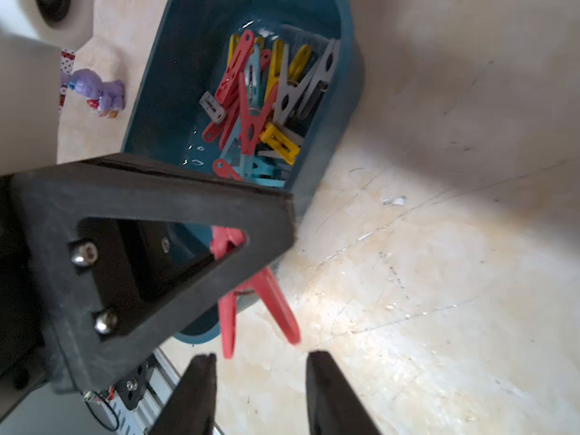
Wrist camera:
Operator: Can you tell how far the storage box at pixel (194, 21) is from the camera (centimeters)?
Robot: 25
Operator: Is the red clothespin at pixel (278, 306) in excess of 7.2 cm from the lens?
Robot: yep
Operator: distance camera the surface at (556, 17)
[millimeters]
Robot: 175
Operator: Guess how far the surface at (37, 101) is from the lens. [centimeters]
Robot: 10
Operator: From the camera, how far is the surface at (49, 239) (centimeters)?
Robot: 8
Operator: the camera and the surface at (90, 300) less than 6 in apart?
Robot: yep
